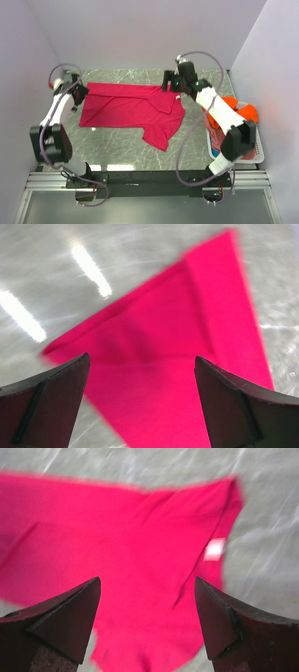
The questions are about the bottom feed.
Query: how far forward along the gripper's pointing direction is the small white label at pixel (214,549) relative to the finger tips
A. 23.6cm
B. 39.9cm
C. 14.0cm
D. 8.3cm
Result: C
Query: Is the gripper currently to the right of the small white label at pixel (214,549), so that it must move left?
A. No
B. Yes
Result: A
